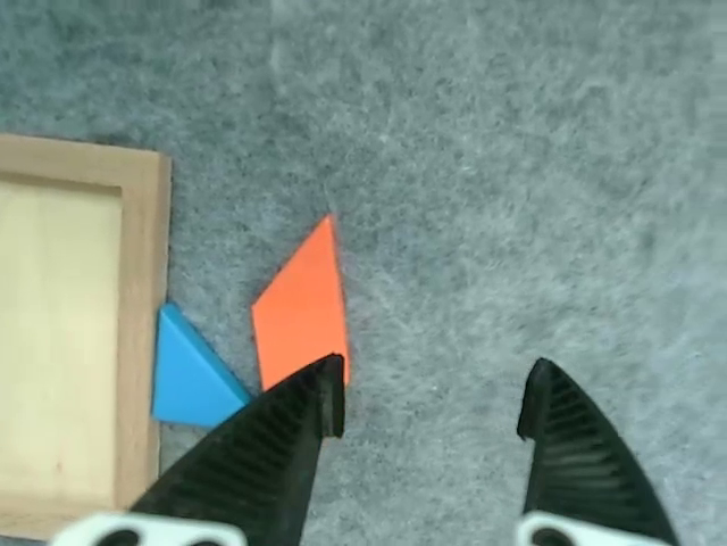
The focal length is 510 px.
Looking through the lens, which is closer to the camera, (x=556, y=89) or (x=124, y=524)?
(x=124, y=524)

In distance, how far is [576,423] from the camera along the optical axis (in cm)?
9.8

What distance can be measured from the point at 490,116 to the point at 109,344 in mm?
130

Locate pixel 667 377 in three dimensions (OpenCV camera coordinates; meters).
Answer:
(0.089, 0.032, 0.158)

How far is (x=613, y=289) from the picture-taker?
0.153 m

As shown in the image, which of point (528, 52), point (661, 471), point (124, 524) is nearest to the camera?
point (124, 524)

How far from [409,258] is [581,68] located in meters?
0.071

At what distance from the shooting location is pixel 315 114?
144mm

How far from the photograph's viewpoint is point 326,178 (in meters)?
0.147

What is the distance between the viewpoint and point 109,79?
14.3cm

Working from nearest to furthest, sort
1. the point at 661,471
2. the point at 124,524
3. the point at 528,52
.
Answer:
the point at 124,524 < the point at 528,52 < the point at 661,471

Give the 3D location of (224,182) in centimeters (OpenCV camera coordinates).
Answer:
(-4.4, -2.6, 14.8)

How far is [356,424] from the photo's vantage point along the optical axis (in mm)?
160

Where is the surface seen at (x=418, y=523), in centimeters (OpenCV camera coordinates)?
(1.3, 8.1, 16.7)

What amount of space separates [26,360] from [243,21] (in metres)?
0.119

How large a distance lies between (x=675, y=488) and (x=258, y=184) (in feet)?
0.529

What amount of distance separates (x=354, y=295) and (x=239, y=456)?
0.234 feet

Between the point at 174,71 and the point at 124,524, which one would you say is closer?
the point at 124,524

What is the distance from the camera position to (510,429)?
0.161 meters

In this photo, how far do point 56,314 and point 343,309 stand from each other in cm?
8.6

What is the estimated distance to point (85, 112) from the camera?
0.145m

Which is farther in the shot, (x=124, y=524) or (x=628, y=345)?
(x=628, y=345)

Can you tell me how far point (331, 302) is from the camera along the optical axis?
0.146 m
